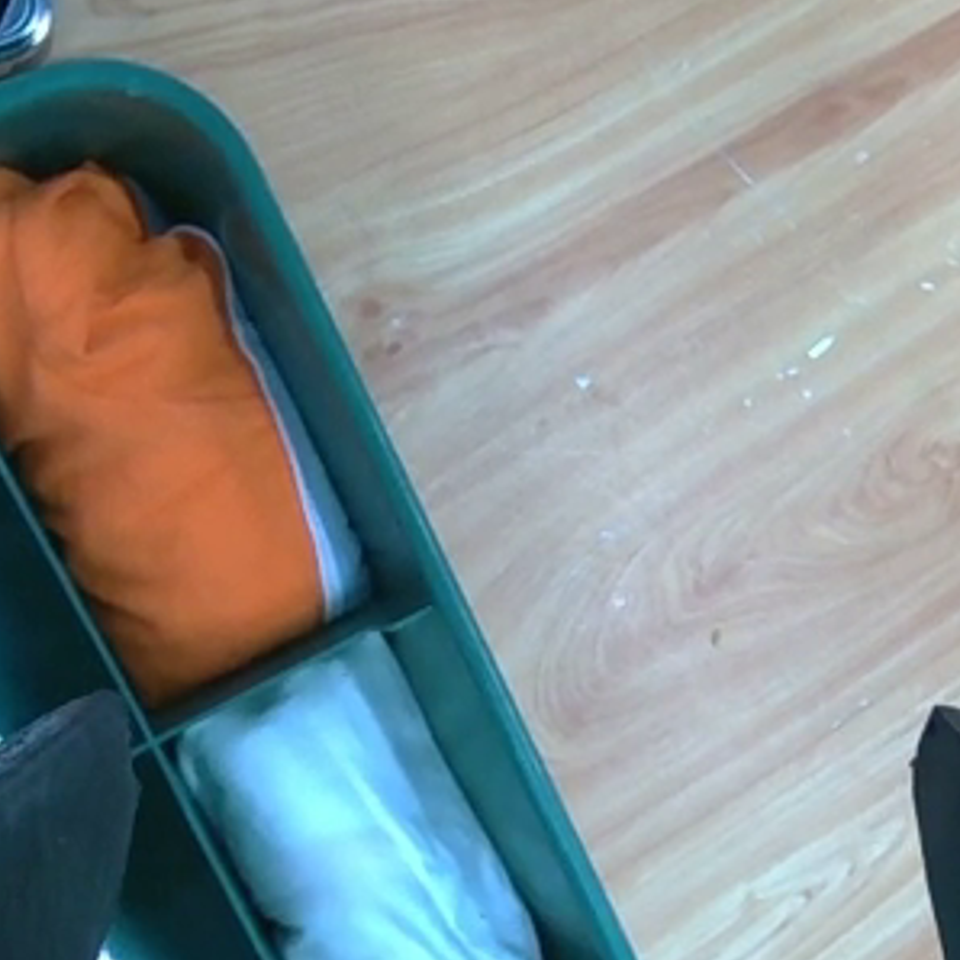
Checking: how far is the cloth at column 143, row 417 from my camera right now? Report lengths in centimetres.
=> 26cm
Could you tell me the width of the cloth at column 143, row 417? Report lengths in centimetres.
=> 5cm
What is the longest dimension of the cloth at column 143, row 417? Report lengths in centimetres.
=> 10cm
